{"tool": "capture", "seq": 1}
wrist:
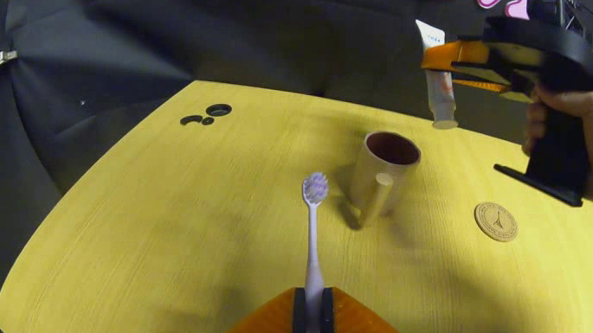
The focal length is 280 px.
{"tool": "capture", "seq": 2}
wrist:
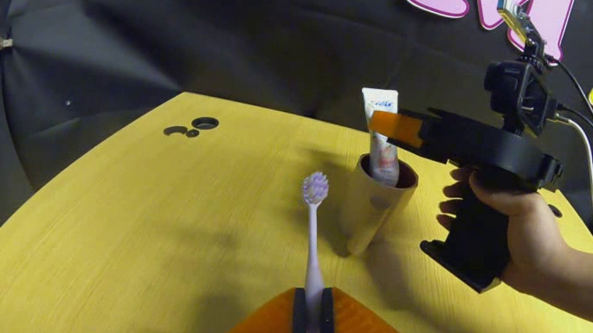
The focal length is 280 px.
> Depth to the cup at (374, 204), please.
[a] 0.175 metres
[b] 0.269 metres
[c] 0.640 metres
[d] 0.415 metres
b
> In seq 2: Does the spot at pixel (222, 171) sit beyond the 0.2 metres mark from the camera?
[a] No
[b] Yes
b
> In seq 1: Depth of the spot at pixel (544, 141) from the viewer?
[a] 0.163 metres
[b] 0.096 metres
a
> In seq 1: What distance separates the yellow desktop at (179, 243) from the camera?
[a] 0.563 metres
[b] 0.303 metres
b
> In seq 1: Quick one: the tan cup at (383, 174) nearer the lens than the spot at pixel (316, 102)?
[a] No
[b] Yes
b
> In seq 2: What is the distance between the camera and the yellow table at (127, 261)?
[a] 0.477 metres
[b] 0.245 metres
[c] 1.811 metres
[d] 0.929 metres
b
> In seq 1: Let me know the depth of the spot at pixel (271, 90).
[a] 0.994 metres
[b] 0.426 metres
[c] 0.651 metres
c
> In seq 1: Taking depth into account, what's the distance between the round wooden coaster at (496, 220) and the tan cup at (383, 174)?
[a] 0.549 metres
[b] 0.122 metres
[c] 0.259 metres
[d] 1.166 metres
c
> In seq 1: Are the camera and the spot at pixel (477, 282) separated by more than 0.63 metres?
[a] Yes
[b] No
b
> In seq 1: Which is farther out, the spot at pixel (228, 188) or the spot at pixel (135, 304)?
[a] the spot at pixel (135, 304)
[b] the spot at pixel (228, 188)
b
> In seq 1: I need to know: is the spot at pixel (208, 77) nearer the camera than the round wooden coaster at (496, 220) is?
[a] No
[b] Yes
a
